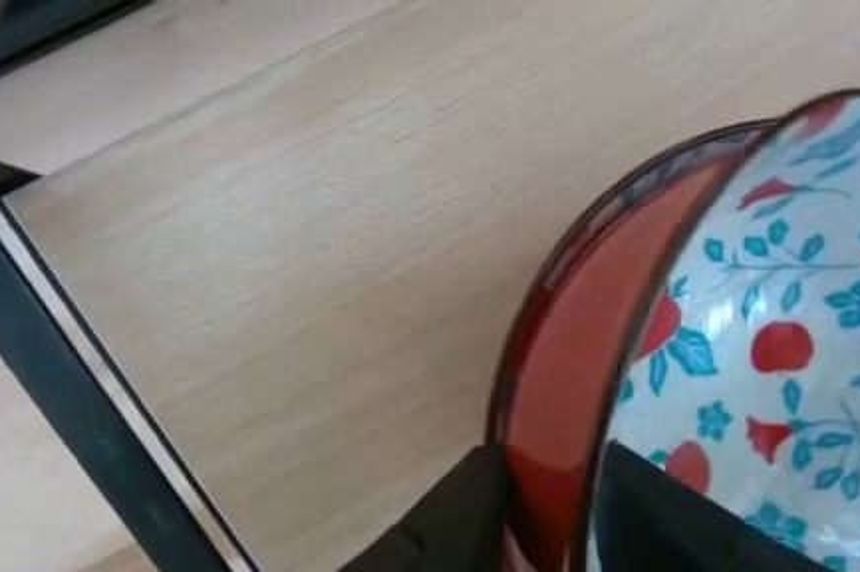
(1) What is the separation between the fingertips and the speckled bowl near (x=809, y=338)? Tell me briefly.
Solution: Right now, the speckled bowl near (x=809, y=338) is 62 mm from the gripper tips.
